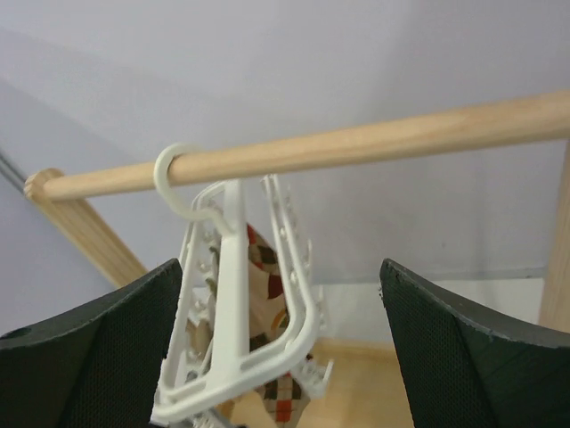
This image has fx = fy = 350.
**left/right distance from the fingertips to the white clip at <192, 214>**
Roughly 83mm left for the white clip at <192, 214>.

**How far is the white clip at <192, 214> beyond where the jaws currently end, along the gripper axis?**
Approx. 134mm.

